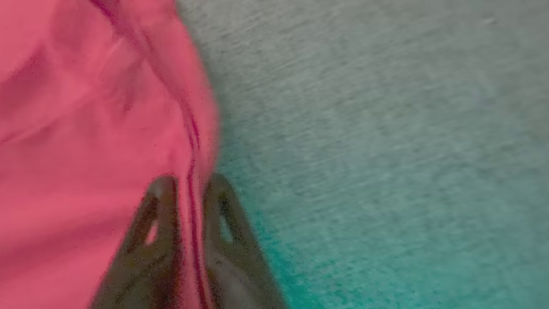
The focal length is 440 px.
> Work out how far pixel (58,295) is from the camera's viewpoint. In centimeters, please.
~10.0 cm
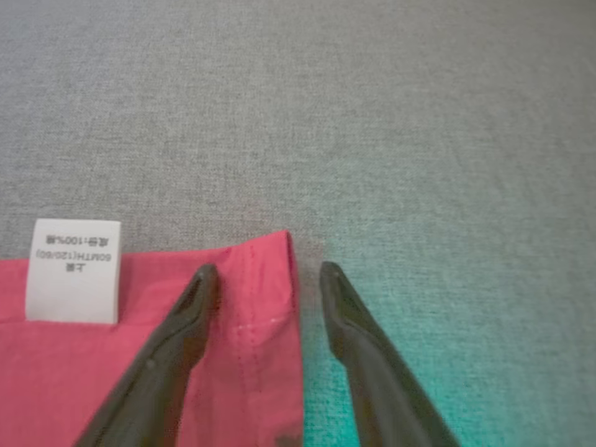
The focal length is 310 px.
> Work out how far pixel (363,67) is from the camera's viewpoint. In centimeters, please.
~15.6 cm
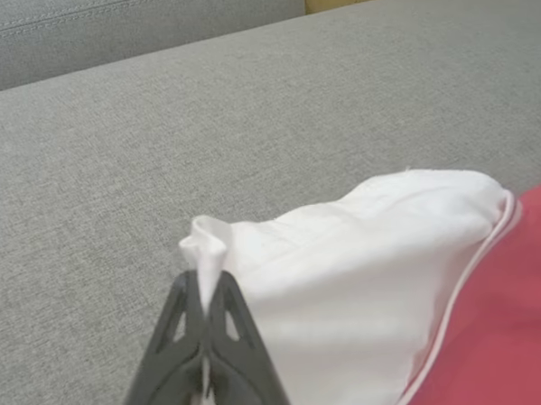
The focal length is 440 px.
> Work out how far pixel (39,271) is from the camera's viewpoint. In centimeters, please.
~17.5 cm
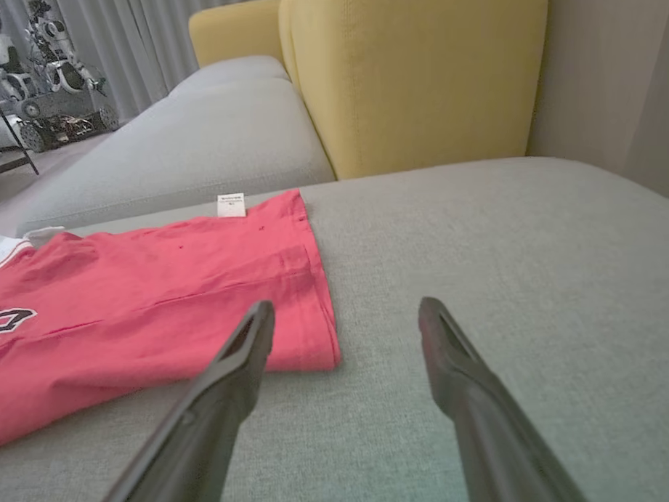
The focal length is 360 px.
> Work out how far pixel (358,41) is from the camera's viewpoint. In centimeters, please.
~48.8 cm
